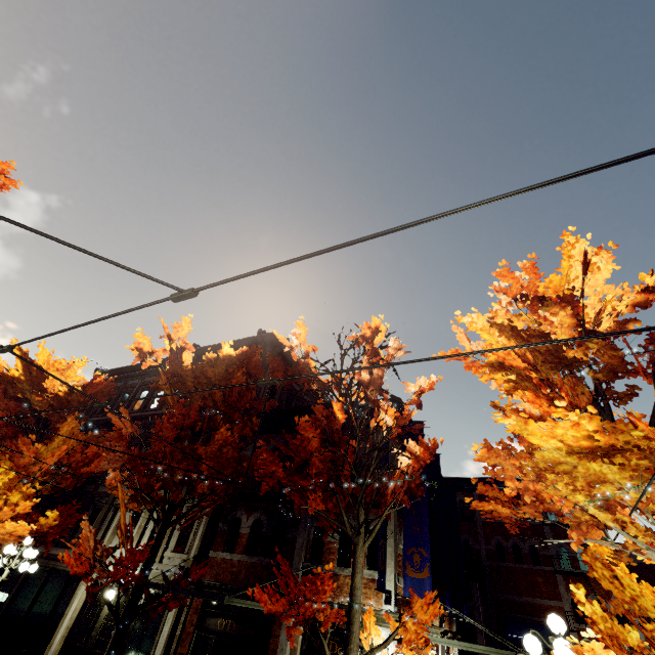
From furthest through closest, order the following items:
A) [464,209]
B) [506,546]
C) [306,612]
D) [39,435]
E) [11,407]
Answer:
1. [506,546]
2. [39,435]
3. [11,407]
4. [306,612]
5. [464,209]

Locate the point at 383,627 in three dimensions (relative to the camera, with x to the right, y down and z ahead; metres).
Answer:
(1.46, 7.84, 8.55)

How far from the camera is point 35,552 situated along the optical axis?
413 inches

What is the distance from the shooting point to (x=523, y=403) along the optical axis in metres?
7.11

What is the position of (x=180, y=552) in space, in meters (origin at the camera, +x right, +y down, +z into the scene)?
(-5.52, 8.44, 12.30)

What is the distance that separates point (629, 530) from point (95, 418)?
2532cm

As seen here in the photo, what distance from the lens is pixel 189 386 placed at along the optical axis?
9922 millimetres

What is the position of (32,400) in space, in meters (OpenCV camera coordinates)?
(-12.15, 3.01, 13.48)

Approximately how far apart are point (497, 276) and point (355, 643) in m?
7.79

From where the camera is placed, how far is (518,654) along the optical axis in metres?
4.95

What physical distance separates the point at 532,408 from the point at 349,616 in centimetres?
557

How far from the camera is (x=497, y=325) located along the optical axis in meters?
6.23

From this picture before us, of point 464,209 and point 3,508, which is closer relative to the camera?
point 464,209

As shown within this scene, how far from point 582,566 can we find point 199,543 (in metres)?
22.3

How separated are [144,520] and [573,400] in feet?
52.3

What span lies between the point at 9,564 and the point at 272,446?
28.3 ft

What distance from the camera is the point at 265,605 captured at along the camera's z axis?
6250mm

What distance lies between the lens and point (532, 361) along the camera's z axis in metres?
5.68

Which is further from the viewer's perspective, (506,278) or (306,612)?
(506,278)

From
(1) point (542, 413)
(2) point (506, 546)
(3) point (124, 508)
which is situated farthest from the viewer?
(2) point (506, 546)

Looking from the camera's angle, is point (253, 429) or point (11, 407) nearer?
point (253, 429)

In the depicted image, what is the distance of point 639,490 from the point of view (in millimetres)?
4680

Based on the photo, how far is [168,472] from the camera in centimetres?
861
